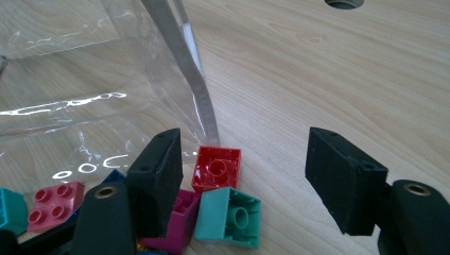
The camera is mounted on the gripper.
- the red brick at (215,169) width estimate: 3 centimetres
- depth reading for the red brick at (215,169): 17 centimetres
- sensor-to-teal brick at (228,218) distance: 14 centimetres
